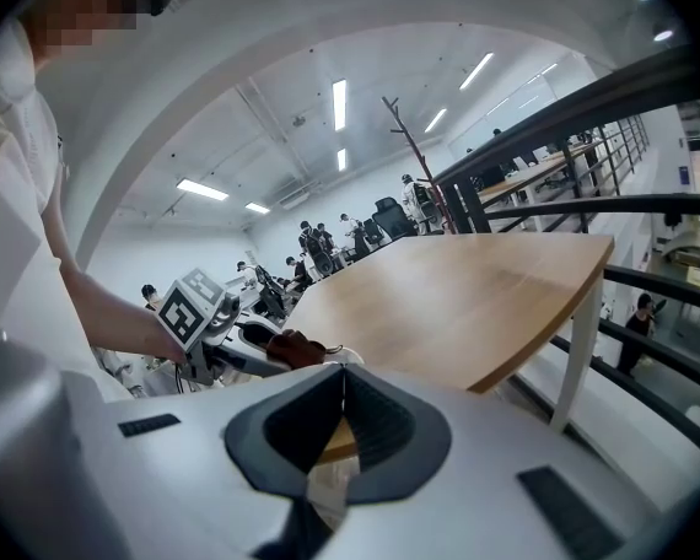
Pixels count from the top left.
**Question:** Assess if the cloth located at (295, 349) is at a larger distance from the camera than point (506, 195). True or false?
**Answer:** False

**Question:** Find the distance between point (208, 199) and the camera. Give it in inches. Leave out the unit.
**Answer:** 125.6

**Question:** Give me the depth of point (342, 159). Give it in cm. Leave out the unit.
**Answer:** 395.9

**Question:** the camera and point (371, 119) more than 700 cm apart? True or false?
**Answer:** False

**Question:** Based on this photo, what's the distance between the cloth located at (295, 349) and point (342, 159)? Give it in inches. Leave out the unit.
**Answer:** 188.4

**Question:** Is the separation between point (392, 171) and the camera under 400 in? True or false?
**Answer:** True

